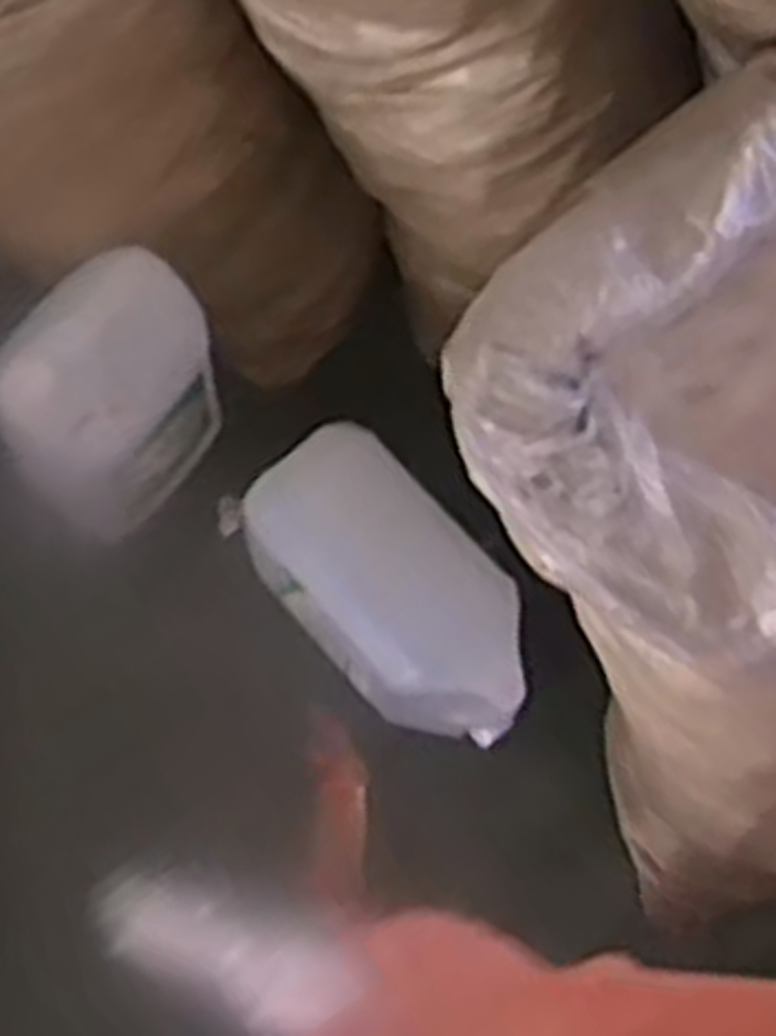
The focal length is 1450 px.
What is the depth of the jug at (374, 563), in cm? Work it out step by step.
Edge pixels: (270, 465), (514, 722)
Real size ~ 38.5 cm
Size in the image = sqrt((514 - 270)**2 + (722 - 465)**2) = 354 px
Distance from the camera = focal length * real size / size in the image = 1450 * 38.5 / 354 = 157.7 cm
